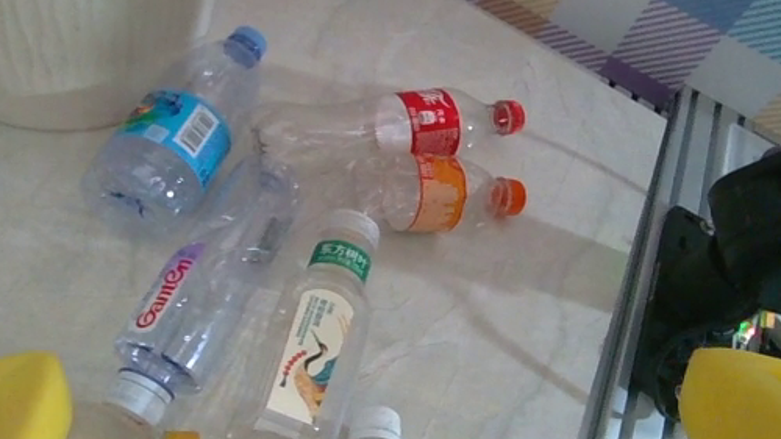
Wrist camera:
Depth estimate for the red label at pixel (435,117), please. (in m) 0.48 m
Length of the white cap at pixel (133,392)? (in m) 0.03 m
